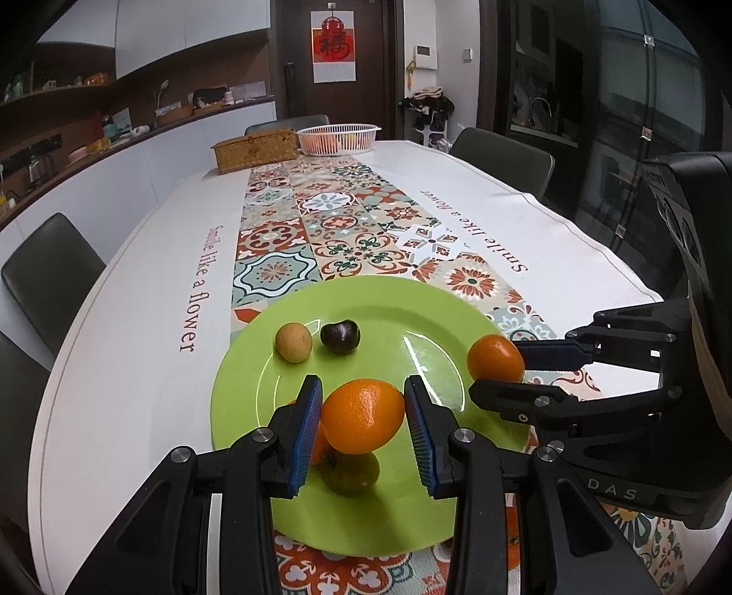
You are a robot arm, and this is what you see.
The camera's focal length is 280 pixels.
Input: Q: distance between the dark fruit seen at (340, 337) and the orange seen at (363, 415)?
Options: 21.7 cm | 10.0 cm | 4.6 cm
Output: 10.0 cm
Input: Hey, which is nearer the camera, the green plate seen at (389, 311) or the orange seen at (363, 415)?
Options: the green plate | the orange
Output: the orange
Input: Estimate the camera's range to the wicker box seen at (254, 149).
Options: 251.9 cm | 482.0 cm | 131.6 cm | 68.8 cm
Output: 68.8 cm
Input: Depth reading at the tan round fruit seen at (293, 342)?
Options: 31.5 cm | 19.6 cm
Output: 19.6 cm
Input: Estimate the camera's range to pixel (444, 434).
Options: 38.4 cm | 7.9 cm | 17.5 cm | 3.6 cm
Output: 7.9 cm
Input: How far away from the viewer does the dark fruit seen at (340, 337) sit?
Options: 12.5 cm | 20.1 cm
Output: 20.1 cm
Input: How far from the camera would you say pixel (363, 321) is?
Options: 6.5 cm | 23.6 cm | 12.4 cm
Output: 23.6 cm
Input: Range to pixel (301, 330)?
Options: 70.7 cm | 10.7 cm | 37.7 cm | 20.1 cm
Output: 20.1 cm
